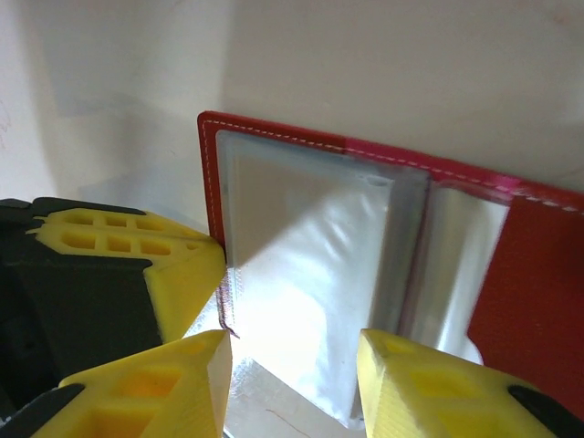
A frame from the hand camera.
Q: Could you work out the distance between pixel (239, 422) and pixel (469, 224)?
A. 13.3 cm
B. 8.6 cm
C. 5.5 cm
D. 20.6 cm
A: D.
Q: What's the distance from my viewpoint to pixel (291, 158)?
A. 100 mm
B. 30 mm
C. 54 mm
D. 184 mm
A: A.
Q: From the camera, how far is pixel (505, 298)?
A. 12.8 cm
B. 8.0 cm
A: B.
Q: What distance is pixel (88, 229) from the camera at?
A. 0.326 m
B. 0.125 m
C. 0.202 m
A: B.
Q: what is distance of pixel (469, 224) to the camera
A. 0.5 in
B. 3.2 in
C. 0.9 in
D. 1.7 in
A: B.
